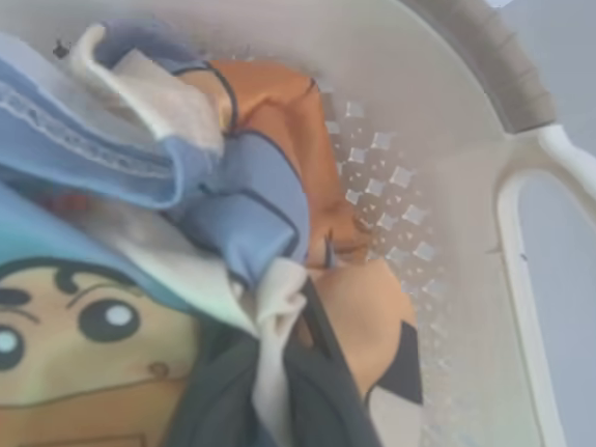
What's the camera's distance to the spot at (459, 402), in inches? 6.4 in
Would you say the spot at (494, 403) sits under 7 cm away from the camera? No
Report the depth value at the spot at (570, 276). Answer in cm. 32.2 cm
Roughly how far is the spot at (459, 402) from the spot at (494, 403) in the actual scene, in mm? 13 mm
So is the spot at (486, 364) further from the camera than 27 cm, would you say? No
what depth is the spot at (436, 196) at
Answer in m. 0.153 m
